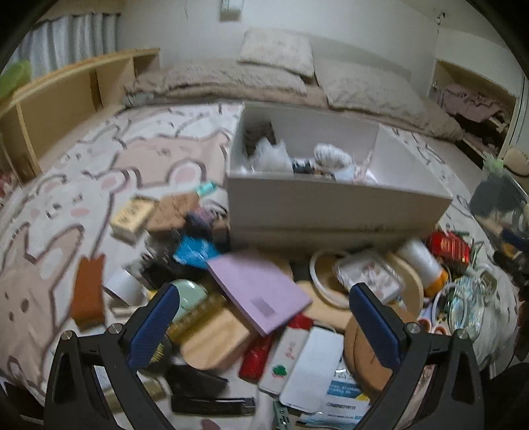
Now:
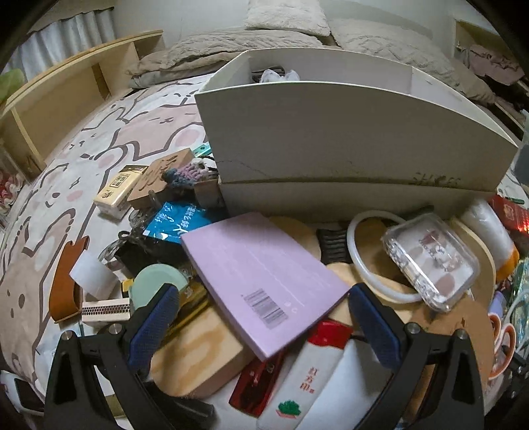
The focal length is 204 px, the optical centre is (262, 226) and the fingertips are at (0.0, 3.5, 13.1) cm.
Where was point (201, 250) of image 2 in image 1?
[223, 273]
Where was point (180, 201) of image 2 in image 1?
[195, 236]
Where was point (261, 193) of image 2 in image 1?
[256, 236]
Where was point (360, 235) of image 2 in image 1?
[318, 265]
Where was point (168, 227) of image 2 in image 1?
[189, 254]
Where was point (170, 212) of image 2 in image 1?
[190, 243]
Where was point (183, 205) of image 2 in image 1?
[198, 239]
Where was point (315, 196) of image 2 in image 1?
[290, 239]
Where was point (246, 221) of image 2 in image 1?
[246, 254]
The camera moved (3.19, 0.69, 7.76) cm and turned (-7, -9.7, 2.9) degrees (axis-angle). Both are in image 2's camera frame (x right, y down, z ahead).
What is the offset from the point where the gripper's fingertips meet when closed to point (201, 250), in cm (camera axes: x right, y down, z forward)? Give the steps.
In image 1: (223, 273)
Lens distortion: small
Corrected for the turn = (223, 273) rotated by (7, 9.7, -2.9) degrees = (260, 248)
Parallax in x = 260 - 201 = 59 px
Pixels from centre = 260 - 262 = -2 px
Depth = (focal length × move right - pixels from centre × move ahead) / parallax = (204 × 3.19 - (-2) × 7.76) / 59 = (650.76 - (-15.52)) / 59 = 666.28 / 59 = 11.3 cm
Right of the camera = (x - centre x) × depth / focal length = (201 - 262) × 11.3 / 204 = -3.4 cm
Down from the camera = (y - centre y) × depth / focal length = (250 - 226) × 11.3 / 204 = 1.3 cm
Offset = (right, down, depth) - fingertips = (-3.4, 1.3, 11.3) - (0.0, 3.5, 13.1) = (-3.4, -2.2, -1.8) cm
If I closed now, would that point be between the fingertips? no
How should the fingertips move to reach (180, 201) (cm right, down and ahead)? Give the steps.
In image 1: (195, 236)
Lens distortion: small
Corrected for the turn = (195, 236) rotated by (7, 9.7, -2.9) degrees = (232, 213)
Parallax in x = 232 - 180 = 52 px
Pixels from centre = 232 - 262 = -30 px
Depth = (focal length × move right - pixels from centre × move ahead) / parallax = (204 × 3.19 - (-30) × 7.76) / 52 = (650.76 - (-232.8)) / 52 = 883.56 / 52 = 17.0 cm
Right of the camera ≈ -7.3 cm
Down from the camera ≈ -2.2 cm
Offset = (right, down, depth) - fingertips = (-7.3, -2.2, 17.0) - (0.0, 3.5, 13.1) = (-7.3, -5.7, 3.9) cm
If I closed now, would that point be between the fingertips? no
